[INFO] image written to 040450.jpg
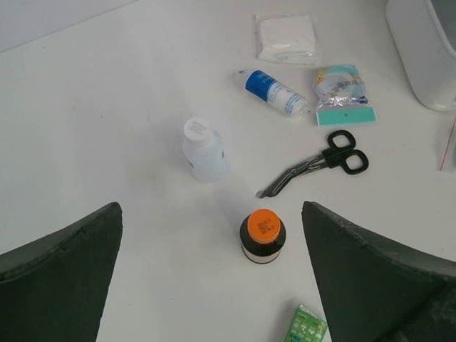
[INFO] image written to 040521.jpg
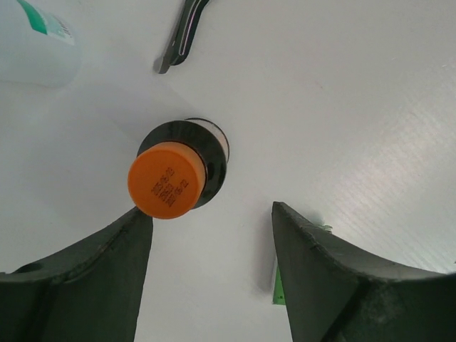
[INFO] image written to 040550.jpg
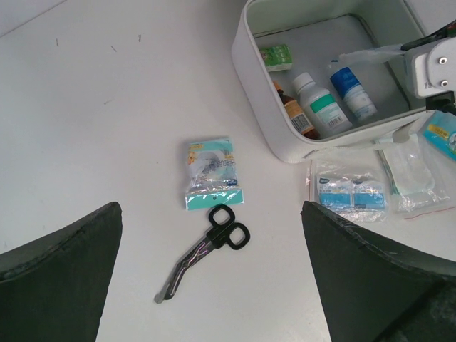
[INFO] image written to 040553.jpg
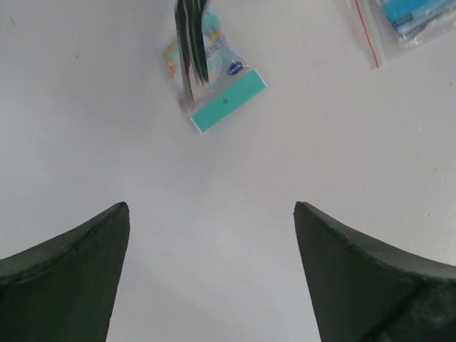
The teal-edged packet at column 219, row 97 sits 29.4 cm from the camera.
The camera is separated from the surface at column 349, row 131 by 26.6 cm.
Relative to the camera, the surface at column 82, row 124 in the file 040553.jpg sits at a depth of 37.6 cm.
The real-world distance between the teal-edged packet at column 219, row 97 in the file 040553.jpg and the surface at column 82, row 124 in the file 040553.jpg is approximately 19.3 cm.
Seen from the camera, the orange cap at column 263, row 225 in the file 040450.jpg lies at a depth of 26.7 cm.
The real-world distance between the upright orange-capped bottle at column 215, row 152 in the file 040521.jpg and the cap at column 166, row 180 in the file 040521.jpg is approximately 3.3 cm.
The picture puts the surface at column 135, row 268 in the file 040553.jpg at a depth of 38.4 cm.
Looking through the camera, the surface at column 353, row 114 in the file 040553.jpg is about 26.3 cm away.
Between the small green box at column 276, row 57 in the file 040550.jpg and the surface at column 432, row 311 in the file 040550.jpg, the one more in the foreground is the surface at column 432, row 311 in the file 040550.jpg.
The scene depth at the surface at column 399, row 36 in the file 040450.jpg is 44.1 cm.
